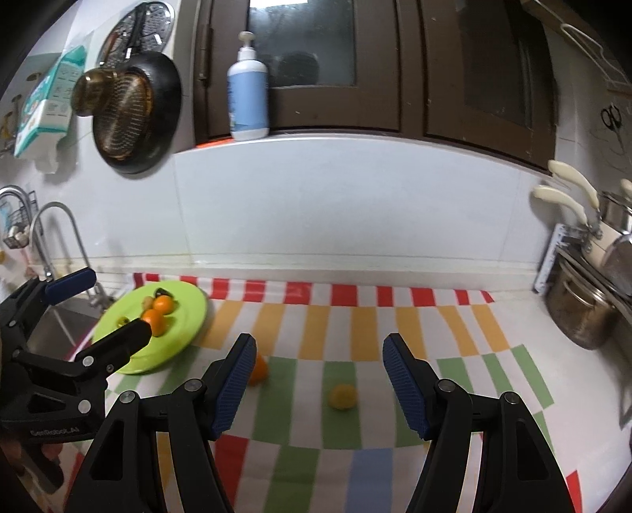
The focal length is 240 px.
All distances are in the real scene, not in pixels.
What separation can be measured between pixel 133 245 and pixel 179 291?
0.555 feet

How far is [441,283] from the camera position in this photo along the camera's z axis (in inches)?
15.43

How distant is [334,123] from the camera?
0.347m

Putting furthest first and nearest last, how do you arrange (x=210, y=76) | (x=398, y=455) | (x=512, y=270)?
1. (x=512, y=270)
2. (x=210, y=76)
3. (x=398, y=455)

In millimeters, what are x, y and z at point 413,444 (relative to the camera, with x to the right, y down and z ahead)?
(93, 172, 184)

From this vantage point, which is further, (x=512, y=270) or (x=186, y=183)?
(x=512, y=270)

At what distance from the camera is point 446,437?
0.049 m

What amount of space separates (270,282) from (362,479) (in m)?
0.323

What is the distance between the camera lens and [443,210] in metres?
0.346

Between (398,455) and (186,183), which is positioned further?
(186,183)

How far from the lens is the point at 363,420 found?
0.215m

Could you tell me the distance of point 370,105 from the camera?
326 millimetres

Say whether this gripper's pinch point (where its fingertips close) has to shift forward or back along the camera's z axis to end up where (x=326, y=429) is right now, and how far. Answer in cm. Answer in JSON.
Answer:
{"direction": "forward", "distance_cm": 7.8}

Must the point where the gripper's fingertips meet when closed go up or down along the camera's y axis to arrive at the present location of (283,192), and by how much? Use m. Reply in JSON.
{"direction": "up", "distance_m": 0.154}

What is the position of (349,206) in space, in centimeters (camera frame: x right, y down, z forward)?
(4.4, -9.8, 35.4)

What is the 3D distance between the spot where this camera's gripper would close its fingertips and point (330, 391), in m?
0.135

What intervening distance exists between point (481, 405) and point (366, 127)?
404 mm

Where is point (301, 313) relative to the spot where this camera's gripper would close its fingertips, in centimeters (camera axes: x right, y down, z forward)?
(-2.8, 2.7, 23.6)

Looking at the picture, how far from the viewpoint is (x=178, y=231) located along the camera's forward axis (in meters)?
0.385

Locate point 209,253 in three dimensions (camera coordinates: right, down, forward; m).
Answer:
(-0.197, -0.032, 0.406)

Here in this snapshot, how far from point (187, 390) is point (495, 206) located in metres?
0.465

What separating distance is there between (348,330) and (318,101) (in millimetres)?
364

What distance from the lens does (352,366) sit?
27.9cm

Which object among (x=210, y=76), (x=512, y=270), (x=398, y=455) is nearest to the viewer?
(x=398, y=455)

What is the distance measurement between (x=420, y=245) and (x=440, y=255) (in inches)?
1.79

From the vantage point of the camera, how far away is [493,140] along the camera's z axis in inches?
12.75

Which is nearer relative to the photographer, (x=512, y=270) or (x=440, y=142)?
(x=440, y=142)
